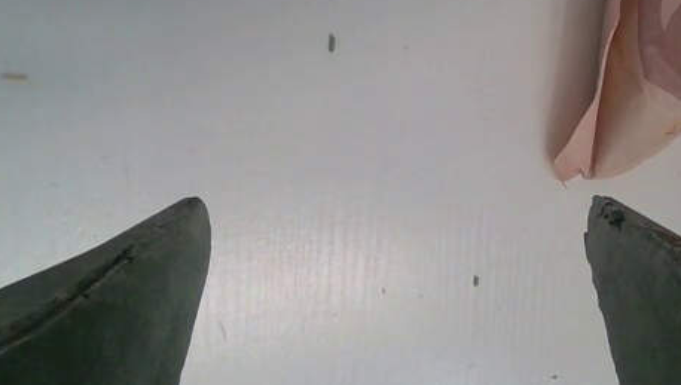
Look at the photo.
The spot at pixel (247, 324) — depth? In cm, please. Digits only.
23.4

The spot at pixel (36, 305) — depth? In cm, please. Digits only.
9.1

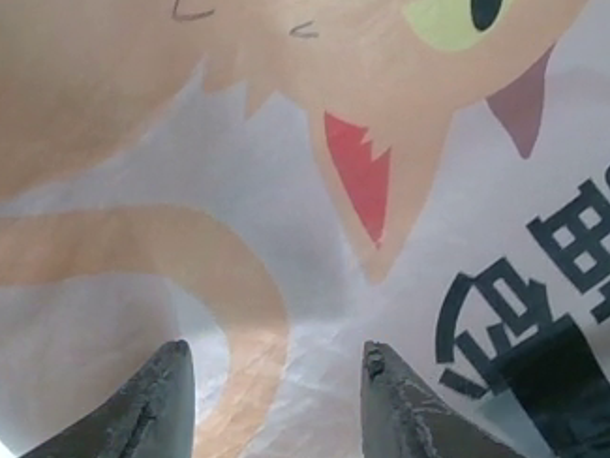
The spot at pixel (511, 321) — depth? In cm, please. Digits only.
16.8

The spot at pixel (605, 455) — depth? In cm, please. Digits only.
16.8

